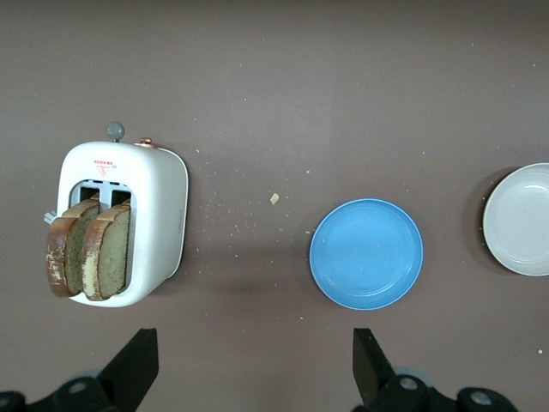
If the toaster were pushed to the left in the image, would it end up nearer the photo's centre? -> no
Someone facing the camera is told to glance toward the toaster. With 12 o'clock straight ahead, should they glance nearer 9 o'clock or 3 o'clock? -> 3 o'clock
